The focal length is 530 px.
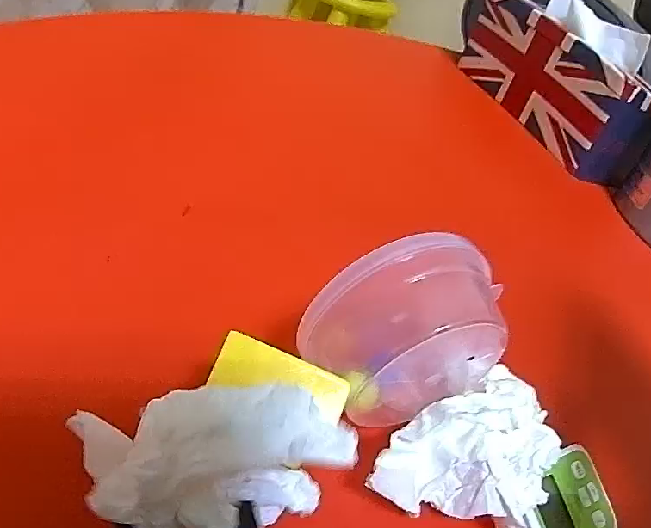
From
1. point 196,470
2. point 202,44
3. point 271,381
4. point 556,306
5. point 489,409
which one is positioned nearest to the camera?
point 196,470

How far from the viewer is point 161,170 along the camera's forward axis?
21.4cm

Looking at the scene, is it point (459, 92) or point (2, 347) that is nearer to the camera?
point (2, 347)

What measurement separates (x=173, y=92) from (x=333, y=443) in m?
0.219

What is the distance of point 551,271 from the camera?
0.269m

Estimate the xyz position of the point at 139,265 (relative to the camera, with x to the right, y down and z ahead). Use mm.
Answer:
(-62, -1, 172)

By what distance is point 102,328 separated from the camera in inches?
5.85

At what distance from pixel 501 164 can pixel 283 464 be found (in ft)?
0.953

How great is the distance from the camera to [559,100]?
38.3cm

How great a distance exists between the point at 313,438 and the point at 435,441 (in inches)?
1.78

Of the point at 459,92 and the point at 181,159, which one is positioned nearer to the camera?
the point at 181,159

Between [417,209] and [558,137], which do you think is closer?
[417,209]

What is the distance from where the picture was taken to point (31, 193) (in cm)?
18.2

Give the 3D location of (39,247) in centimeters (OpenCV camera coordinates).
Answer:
(-9.6, -0.9, 16.4)

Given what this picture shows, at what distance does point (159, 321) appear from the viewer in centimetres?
15.8

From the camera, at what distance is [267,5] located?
138.0cm

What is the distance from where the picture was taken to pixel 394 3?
1.424 m

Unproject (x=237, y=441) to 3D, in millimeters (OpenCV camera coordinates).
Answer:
(-17, 36, 102)

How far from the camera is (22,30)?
0.292 metres

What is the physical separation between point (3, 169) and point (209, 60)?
162 millimetres

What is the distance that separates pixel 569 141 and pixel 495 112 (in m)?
0.067

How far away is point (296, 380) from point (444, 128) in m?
0.271

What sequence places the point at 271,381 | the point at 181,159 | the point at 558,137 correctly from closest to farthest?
the point at 271,381, the point at 181,159, the point at 558,137
